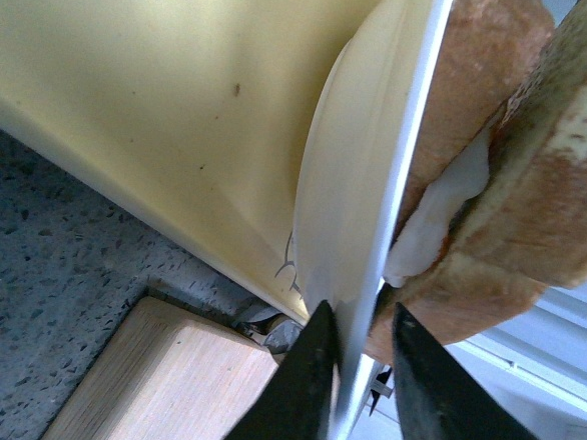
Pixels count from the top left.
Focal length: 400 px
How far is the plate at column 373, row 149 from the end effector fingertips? 0.043 meters
